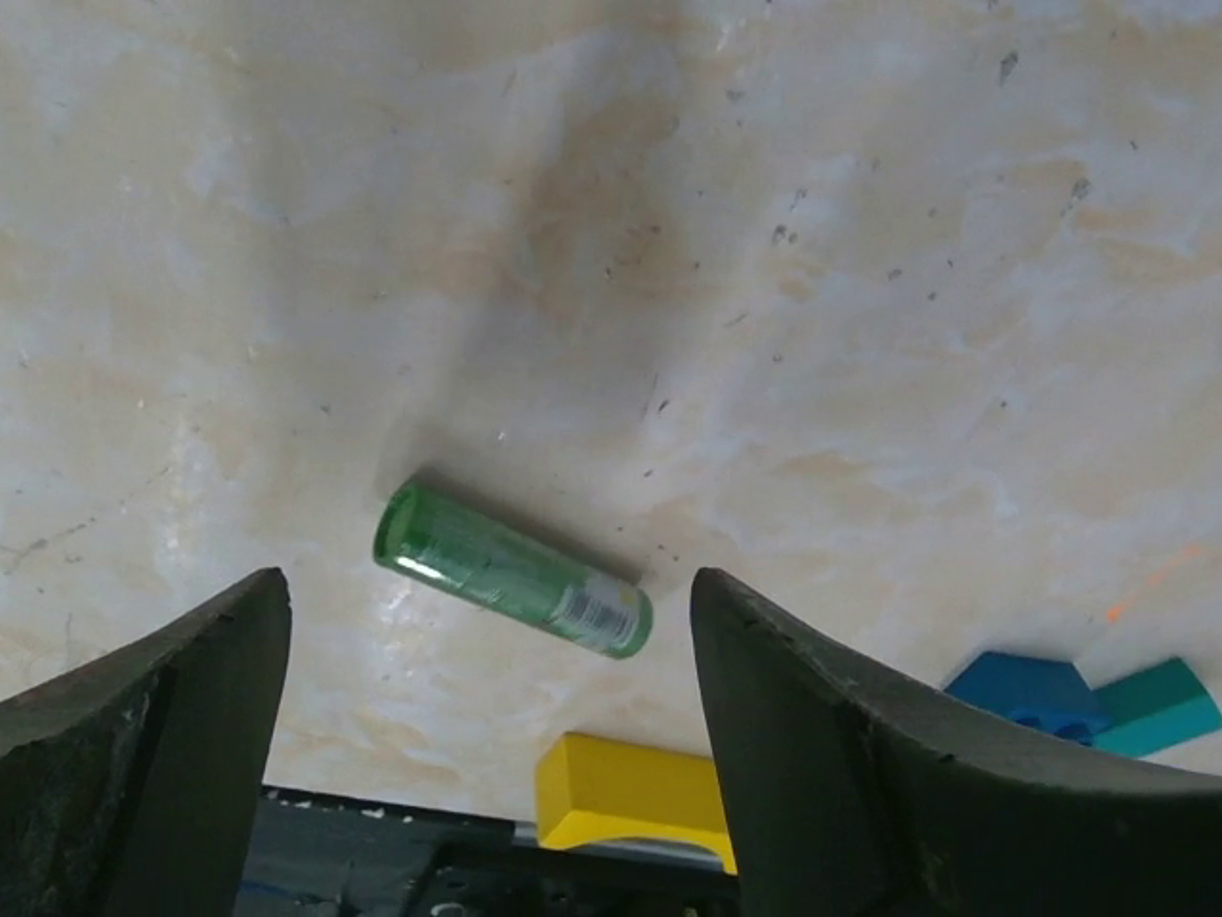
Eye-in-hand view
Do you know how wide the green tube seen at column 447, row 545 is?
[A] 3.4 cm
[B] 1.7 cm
B
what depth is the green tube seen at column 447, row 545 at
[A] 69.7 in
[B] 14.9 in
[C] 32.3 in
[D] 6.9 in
D
